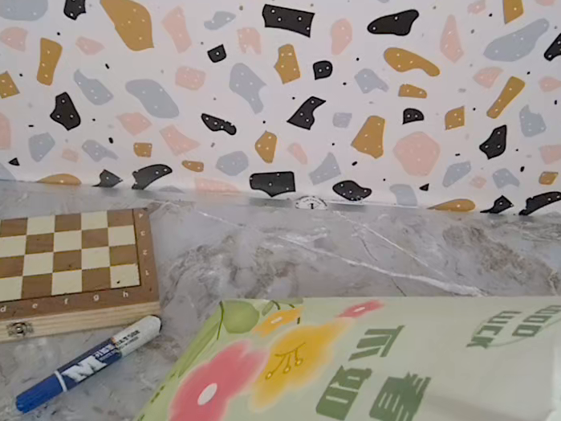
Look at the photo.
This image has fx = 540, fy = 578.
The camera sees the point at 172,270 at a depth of 0.544 m.
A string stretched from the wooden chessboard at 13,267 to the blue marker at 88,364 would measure 0.118 m.
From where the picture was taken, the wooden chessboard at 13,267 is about 0.481 m away.
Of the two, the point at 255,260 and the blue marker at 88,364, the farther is the point at 255,260.
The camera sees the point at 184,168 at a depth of 0.643 m.
